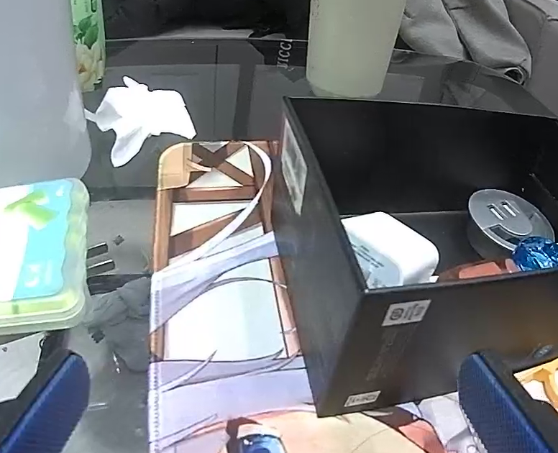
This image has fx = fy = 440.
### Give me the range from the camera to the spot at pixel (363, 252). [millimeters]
173 millimeters

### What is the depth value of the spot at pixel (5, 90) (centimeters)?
18.9 centimeters

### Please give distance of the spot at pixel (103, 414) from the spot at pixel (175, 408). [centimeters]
2.8 centimeters

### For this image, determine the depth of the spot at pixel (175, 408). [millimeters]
154 millimeters

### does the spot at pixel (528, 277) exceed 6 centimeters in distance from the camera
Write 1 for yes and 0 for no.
1

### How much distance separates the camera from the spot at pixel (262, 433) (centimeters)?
14.9 centimeters

